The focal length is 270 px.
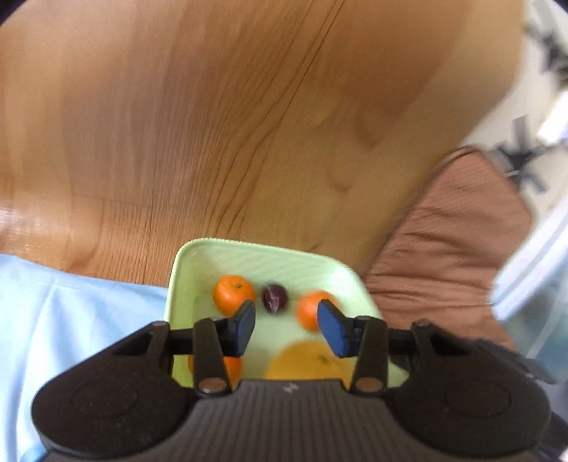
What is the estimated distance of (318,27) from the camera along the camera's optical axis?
127 millimetres

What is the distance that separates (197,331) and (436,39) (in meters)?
0.237

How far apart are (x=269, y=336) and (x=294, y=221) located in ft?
0.370

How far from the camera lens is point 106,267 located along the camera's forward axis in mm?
203

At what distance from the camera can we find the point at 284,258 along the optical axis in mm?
251

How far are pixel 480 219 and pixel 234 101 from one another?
0.320 metres

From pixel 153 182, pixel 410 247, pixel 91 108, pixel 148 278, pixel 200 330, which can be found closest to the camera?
pixel 200 330

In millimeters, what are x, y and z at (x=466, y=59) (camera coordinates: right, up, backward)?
(143, 149, -139)

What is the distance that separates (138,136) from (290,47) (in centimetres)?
12.7

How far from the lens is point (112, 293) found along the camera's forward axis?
187 millimetres

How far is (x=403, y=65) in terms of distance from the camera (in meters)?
0.149

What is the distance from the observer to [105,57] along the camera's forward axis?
0.112 metres

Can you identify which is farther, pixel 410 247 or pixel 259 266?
pixel 410 247

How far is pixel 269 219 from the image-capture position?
0.254m

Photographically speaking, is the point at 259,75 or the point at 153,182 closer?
the point at 259,75

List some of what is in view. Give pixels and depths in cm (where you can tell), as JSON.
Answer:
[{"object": "light blue cloth", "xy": [53, 320]}, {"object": "wooden table", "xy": [230, 124], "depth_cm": 17.6}, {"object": "pale green tray", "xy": [248, 256], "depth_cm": 23.8}, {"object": "large yellow fruit", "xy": [307, 360], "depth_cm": 15.3}, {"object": "dark plum", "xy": [274, 297], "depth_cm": 22.9}]

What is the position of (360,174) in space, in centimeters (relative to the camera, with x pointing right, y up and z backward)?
(6.4, 6.4, -23.4)

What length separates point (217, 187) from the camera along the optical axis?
216 mm
